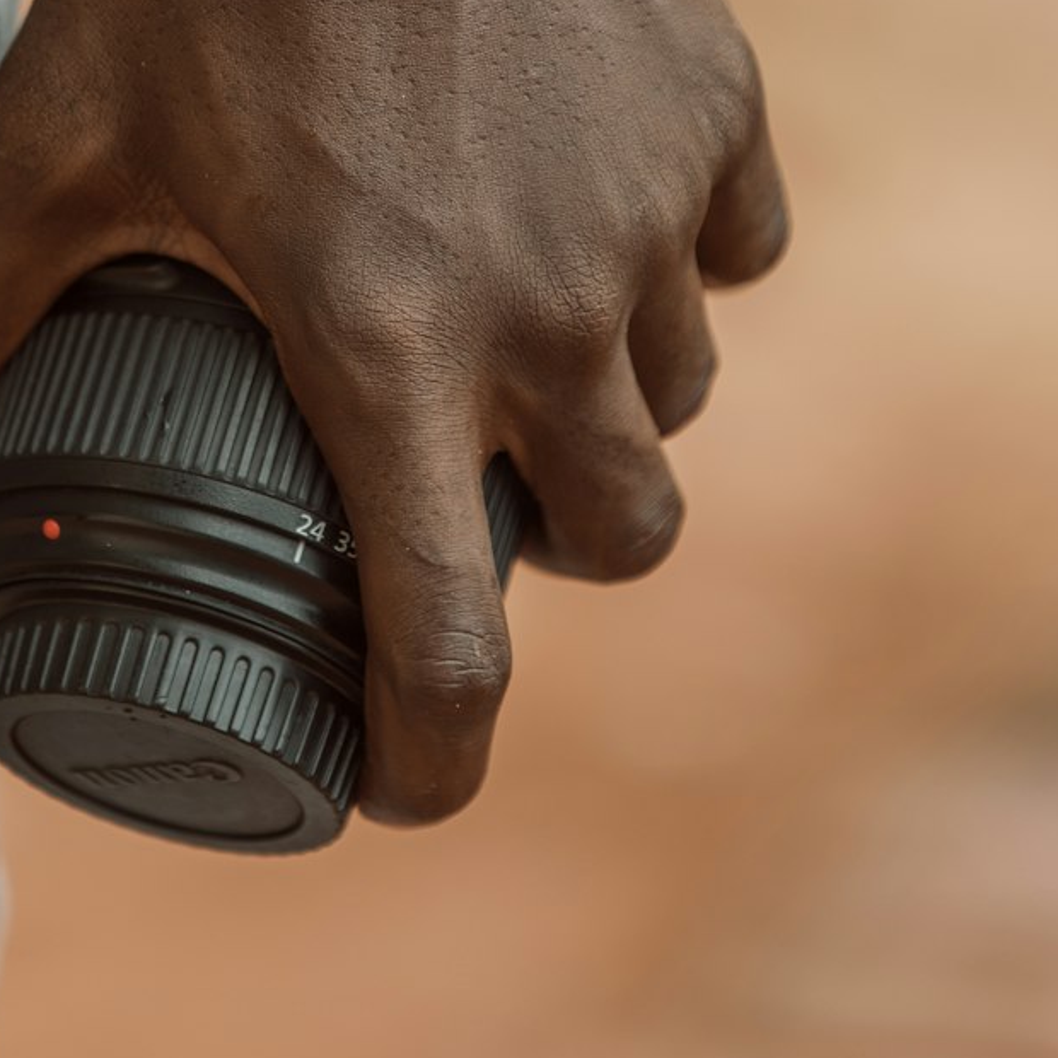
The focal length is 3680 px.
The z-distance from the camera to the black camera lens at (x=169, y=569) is 56.9 centimetres.
